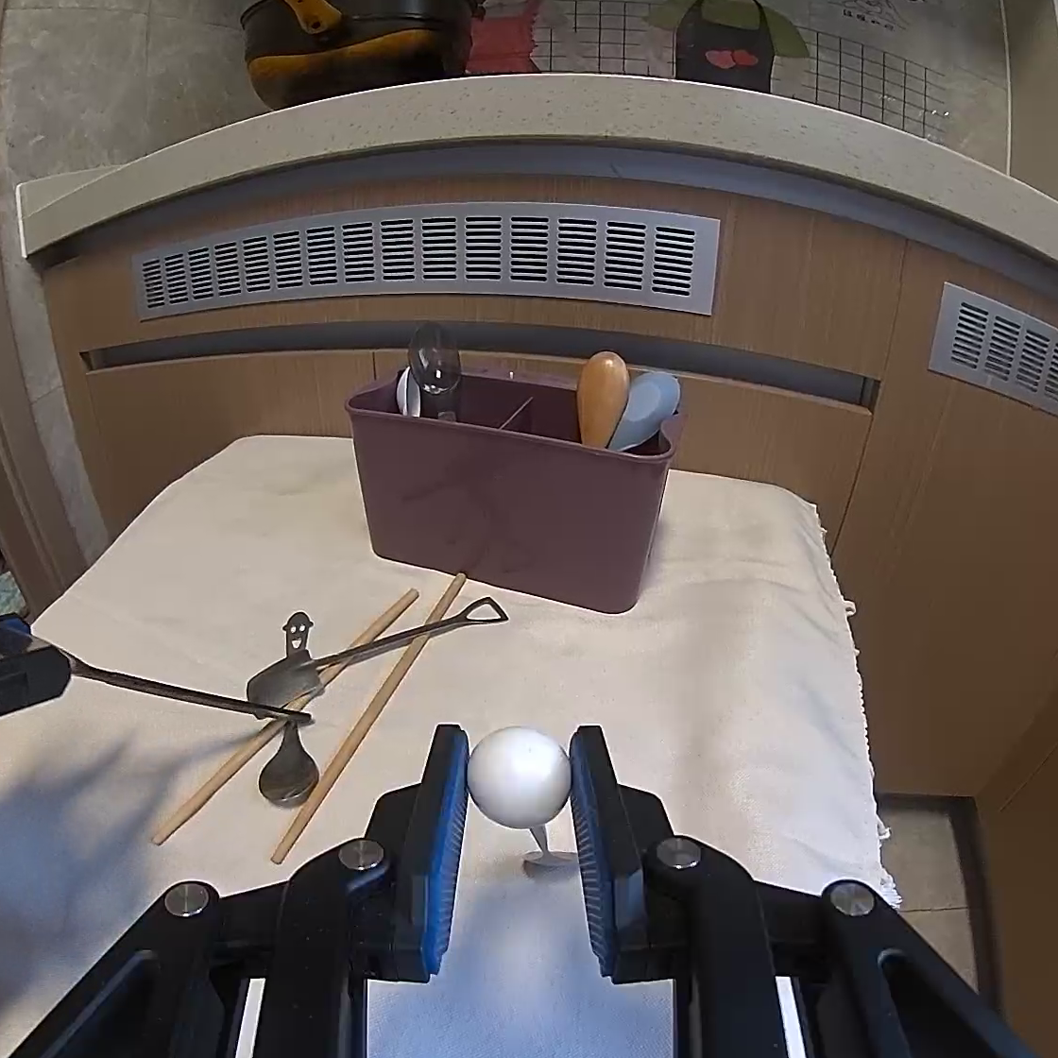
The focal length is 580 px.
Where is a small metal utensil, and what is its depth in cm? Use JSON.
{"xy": [292, 676], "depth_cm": 29.0}
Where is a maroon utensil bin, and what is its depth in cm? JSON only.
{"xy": [528, 510], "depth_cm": 31.1}
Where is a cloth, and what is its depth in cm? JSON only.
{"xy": [722, 693], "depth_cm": 27.7}
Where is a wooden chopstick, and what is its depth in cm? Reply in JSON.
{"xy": [376, 629], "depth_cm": 32.1}
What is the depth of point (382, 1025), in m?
0.158
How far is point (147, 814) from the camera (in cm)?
21.7
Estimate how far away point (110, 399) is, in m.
0.576
